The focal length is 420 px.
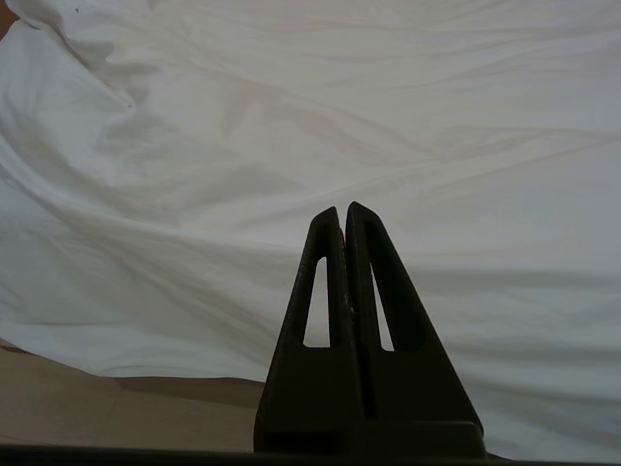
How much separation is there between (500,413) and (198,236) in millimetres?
278

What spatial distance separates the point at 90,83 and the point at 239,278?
0.257 metres

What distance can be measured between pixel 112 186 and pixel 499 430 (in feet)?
1.250

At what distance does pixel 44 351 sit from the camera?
1.884 ft

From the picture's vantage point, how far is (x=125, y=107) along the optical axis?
402 millimetres

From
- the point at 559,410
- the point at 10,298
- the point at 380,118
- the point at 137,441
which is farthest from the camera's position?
the point at 137,441

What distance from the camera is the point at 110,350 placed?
0.551 m

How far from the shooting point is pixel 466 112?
0.444m

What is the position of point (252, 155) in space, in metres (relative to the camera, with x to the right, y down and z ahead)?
(-0.051, -0.068, 0.372)

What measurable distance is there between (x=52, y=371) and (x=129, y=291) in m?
0.509

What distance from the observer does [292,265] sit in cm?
33.6

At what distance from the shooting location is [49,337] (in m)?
0.578

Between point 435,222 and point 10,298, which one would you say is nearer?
point 435,222

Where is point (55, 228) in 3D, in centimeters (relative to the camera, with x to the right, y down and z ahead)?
(-28.7, -0.5, 47.0)

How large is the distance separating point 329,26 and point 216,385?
622 mm

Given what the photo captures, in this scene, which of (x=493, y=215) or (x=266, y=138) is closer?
(x=493, y=215)

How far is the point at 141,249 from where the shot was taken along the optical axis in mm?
379

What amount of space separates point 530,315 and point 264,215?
21.8 centimetres

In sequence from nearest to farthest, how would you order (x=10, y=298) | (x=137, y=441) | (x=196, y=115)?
(x=196, y=115), (x=10, y=298), (x=137, y=441)

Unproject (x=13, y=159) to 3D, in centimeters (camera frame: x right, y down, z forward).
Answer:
(-31.8, -7.9, 44.8)

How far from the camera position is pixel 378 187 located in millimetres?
364

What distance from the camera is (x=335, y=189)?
366mm

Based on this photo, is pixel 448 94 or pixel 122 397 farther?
pixel 122 397
